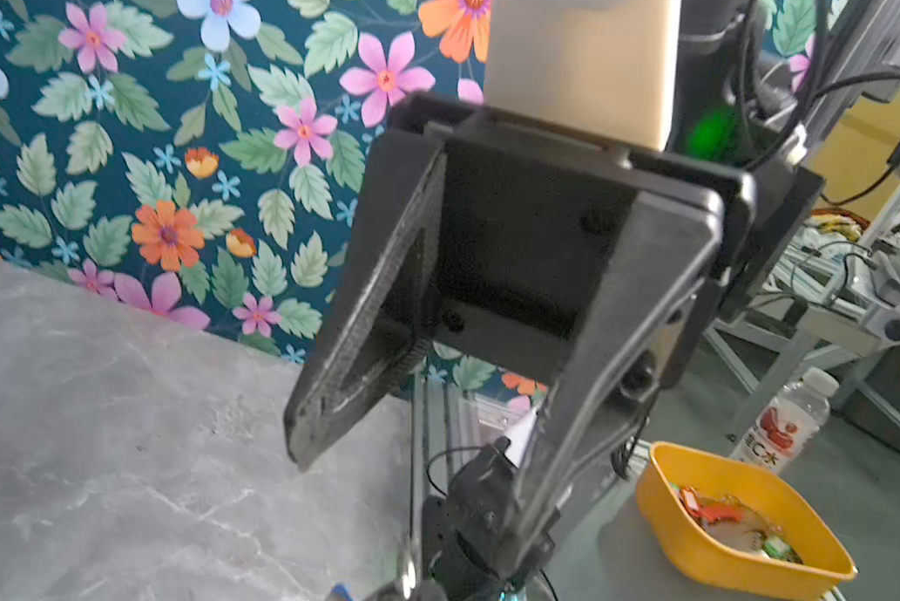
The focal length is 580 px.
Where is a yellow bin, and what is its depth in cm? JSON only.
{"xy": [684, 467], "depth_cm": 77.6}
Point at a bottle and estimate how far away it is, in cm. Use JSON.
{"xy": [776, 438], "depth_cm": 82.7}
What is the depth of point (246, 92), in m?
0.66
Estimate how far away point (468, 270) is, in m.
0.18
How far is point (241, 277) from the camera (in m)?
0.76
